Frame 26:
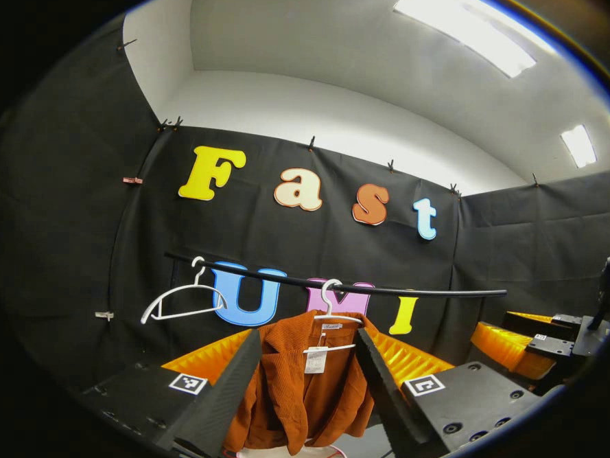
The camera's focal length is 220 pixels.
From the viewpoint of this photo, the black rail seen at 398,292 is 0.391 m away.
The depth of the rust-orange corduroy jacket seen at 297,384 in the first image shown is 0.332 m.
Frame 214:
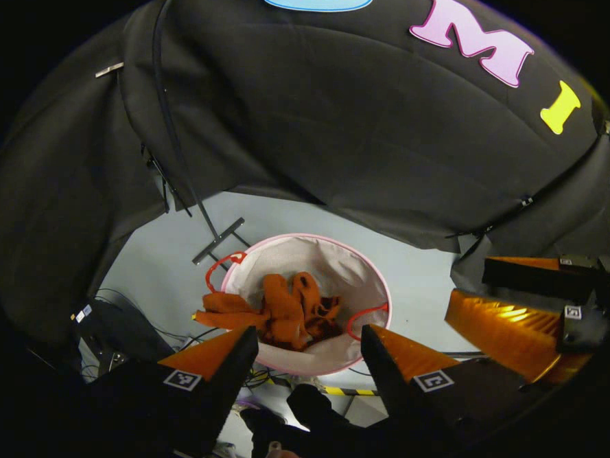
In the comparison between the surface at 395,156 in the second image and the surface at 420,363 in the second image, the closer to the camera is the surface at 420,363 in the second image.
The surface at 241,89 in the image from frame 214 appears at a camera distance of 0.546 m.
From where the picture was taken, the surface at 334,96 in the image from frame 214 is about 0.521 m away.
